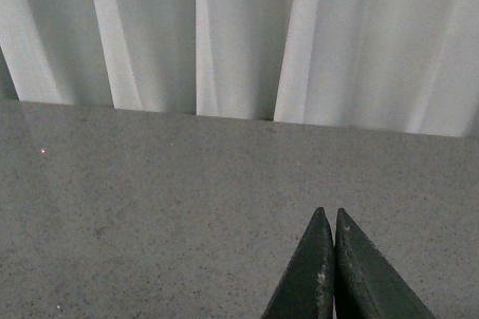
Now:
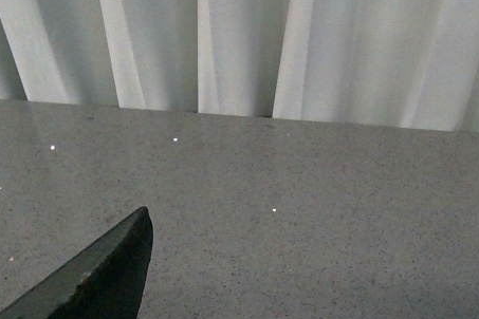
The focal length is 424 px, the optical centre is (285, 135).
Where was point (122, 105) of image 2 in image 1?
[117, 105]
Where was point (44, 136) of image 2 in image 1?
[35, 139]
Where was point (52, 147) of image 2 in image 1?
[42, 151]
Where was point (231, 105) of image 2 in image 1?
[230, 107]
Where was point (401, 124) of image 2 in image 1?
[408, 129]
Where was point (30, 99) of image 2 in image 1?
[21, 99]
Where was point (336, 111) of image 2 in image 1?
[340, 115]
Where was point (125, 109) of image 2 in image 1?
[120, 110]
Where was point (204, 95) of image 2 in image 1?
[203, 97]
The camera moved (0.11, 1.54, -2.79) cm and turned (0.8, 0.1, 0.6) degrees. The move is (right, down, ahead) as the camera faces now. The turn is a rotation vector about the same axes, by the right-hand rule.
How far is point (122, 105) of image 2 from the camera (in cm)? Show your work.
Match in image 1: (117, 105)
Lens distortion: small
Corrected for the turn = (117, 105) rotated by (-0.8, -0.1, -0.6) degrees = (116, 113)
Parallax in y = 113 − 105 = 8 px, too small to triangulate
Depth by eye ≈ 67.8 cm
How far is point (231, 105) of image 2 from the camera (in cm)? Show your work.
Match in image 1: (230, 107)
Lens distortion: small
Corrected for the turn = (230, 107) rotated by (-0.8, -0.1, -0.6) degrees = (229, 114)
Parallax in y = 114 − 105 = 9 px, too small to triangulate
Depth by eye ≈ 66.3 cm
